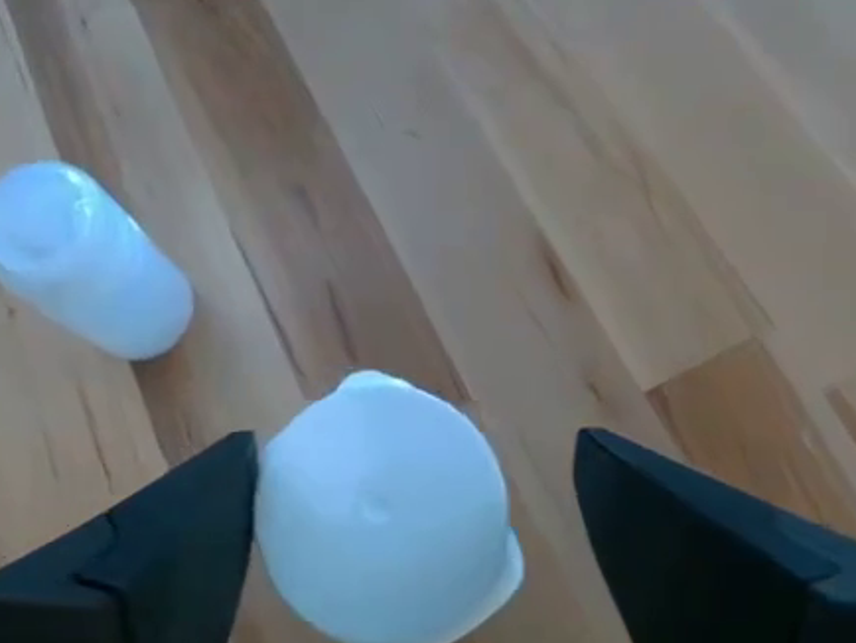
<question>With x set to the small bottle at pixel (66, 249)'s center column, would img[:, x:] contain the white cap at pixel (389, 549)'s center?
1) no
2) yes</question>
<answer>2</answer>
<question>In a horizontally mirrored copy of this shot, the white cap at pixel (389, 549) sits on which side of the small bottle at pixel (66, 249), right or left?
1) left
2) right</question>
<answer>1</answer>
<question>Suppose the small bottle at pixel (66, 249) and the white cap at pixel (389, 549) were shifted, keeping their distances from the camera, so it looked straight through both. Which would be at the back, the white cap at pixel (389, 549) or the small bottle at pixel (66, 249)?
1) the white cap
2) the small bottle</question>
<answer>2</answer>
